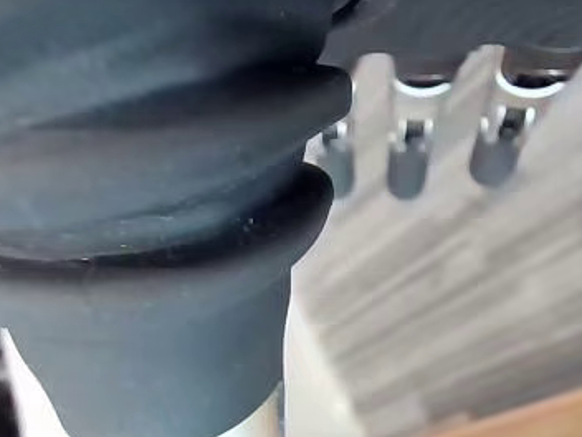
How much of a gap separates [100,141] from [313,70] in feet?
0.087

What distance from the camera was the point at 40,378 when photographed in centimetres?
6.7

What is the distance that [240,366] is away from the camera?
0.069 metres

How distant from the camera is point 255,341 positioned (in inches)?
2.73

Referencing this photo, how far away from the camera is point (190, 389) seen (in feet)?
0.219

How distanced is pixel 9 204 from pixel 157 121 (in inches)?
0.60

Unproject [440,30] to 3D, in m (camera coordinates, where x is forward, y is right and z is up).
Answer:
(0.091, 0.028, 0.036)

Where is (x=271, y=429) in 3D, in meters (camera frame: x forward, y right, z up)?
(0.079, -0.003, -0.033)

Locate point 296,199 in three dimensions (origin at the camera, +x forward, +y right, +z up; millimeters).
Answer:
(68, 1, 3)

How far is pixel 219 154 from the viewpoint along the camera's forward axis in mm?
51

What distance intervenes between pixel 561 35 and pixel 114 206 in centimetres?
8.3

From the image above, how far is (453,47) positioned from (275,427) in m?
0.079

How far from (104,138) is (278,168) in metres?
0.022

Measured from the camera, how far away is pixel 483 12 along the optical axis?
8.3 cm

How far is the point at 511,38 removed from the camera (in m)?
0.091

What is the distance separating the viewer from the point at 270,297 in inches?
2.69

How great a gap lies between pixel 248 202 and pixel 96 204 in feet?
0.057

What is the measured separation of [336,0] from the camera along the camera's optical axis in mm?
64
